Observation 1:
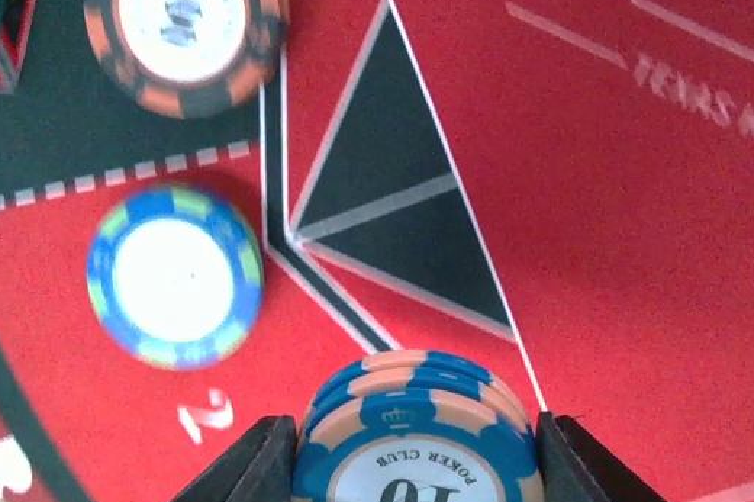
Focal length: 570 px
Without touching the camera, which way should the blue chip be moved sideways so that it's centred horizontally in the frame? right
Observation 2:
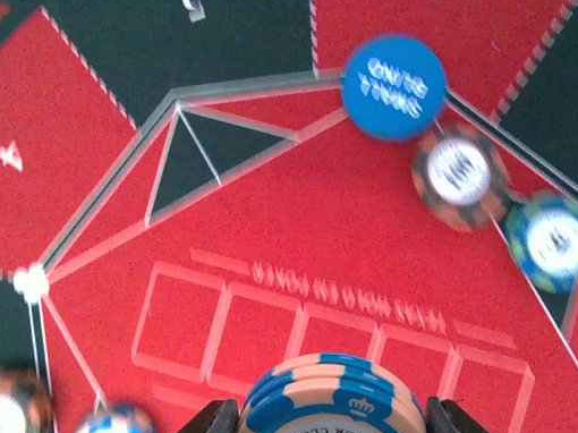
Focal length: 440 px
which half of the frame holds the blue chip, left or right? right
